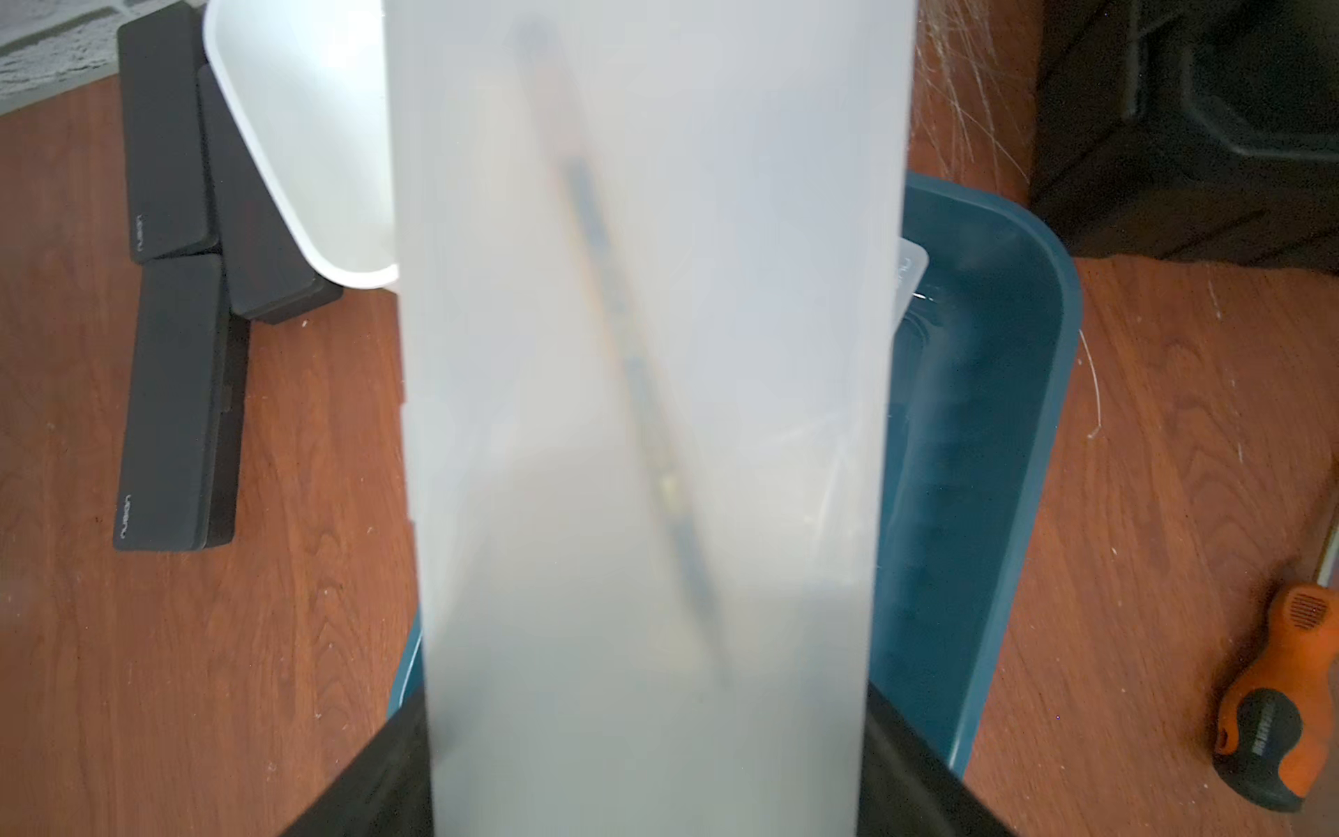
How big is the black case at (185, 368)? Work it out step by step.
True span ≈ 19.5 cm
Opposite edges: (171, 551), (195, 256)
Span in pixels = √((195 − 171)² + (551 − 256)²) = 296 px
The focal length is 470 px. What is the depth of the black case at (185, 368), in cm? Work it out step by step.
Depth = focal length × true span ÷ span in pixels = 470 × 19.5 ÷ 296 = 31.0 cm
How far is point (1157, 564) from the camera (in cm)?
26.0
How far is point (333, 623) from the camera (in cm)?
32.0
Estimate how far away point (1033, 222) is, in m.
0.21
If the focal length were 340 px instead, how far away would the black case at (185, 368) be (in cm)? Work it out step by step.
Depth = focal length × true span ÷ span in pixels = 340 × 19.5 ÷ 296 = 22.4 cm
